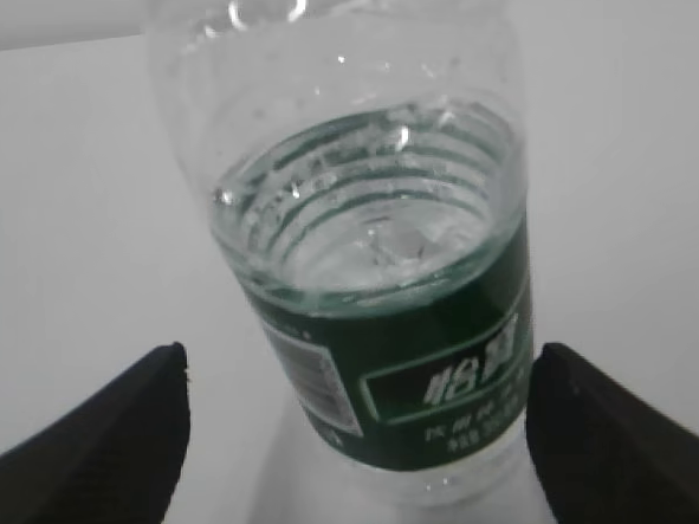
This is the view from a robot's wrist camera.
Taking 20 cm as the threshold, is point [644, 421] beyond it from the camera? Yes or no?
No
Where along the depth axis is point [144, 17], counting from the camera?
45.6 cm from the camera.
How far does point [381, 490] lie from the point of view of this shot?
The depth is 16.0 cm.
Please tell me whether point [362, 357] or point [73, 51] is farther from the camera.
That's point [73, 51].
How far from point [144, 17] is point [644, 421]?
roughly 47.6 cm
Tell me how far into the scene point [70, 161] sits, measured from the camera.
That's 33.2 cm.
